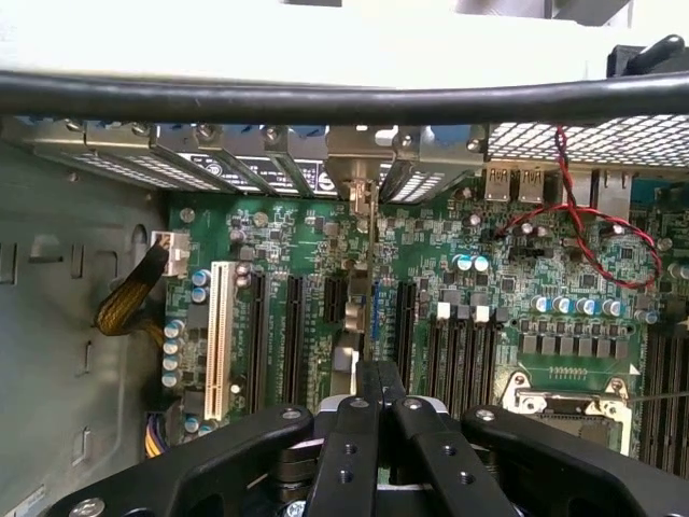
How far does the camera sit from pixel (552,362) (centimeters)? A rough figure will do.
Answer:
24
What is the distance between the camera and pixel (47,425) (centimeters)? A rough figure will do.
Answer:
16
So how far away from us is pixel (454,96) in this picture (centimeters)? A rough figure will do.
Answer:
8
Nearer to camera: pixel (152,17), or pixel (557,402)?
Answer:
pixel (152,17)
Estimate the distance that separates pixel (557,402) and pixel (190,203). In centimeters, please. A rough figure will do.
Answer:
24
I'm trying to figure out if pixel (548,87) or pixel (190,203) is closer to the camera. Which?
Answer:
pixel (548,87)
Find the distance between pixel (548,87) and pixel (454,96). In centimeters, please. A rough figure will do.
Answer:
2
